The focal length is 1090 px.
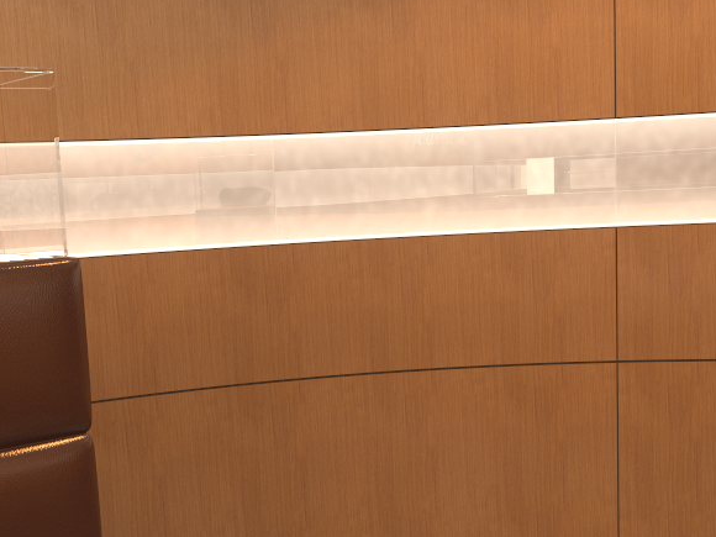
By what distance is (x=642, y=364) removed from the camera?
4.25m

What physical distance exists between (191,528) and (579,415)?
61.3 inches

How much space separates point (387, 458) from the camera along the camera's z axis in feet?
13.9

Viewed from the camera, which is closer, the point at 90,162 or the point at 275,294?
the point at 90,162

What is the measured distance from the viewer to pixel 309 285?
13.6ft

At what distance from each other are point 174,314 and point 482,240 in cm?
120

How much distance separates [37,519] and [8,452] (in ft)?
0.65

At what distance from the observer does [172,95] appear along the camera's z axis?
12.9ft

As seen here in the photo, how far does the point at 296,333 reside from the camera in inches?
162

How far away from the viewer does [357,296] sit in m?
4.18

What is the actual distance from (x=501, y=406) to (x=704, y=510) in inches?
34.2

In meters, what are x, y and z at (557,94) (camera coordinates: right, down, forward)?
(0.74, -0.65, 4.20)

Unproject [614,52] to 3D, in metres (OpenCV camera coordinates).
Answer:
(0.94, -0.79, 4.18)

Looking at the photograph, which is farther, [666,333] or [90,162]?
[666,333]

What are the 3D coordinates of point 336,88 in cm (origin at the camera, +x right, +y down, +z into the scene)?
(-8, -66, 411)

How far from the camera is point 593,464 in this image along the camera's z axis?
4.30 meters

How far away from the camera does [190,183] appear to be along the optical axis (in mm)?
3965

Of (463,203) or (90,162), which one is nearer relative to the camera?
(90,162)

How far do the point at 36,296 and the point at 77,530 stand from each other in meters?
0.65

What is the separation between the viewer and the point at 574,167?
4.22 meters

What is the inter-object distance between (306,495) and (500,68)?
5.82 ft
